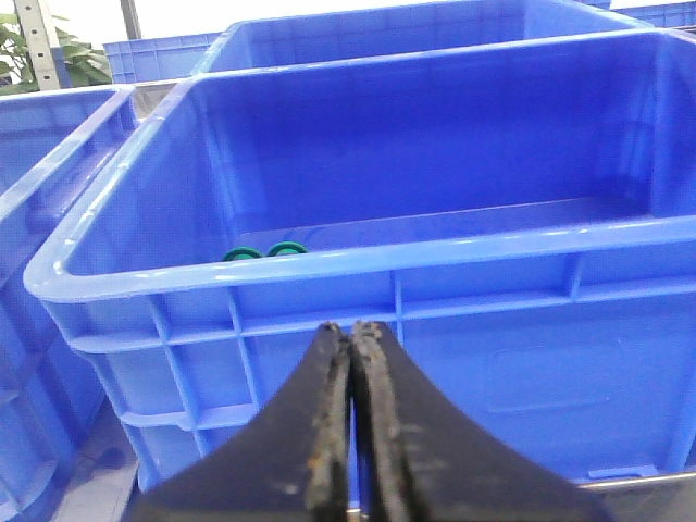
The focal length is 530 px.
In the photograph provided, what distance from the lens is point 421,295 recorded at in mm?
211

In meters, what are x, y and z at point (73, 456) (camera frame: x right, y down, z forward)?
(-0.157, 0.125, 0.307)

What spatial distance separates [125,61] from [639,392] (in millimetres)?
1525

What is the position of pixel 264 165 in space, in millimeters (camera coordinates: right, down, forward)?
(-80, -67, 505)

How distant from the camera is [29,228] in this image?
285mm

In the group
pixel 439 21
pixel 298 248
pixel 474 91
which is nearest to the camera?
pixel 298 248

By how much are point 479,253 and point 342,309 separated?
58mm

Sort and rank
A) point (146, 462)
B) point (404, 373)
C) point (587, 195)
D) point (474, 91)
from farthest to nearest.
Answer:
point (587, 195)
point (474, 91)
point (146, 462)
point (404, 373)

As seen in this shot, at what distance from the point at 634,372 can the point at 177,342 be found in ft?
0.65

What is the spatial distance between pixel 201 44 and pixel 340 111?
1102 mm

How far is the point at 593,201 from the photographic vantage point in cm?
53.4

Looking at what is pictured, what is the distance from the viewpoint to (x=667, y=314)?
0.731ft

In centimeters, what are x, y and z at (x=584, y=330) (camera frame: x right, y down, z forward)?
(9.9, 3.9, 22.6)

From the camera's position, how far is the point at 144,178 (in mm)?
317

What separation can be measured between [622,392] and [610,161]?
1.101 ft

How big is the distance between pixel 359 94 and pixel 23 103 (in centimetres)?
29.2

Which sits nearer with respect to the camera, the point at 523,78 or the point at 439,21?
the point at 523,78

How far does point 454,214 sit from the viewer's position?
53.6 centimetres

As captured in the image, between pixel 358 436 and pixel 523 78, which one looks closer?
pixel 358 436

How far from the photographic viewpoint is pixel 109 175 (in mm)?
289

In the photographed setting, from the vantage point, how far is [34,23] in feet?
4.04

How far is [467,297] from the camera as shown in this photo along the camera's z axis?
0.700 ft

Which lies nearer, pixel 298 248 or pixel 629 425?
pixel 629 425
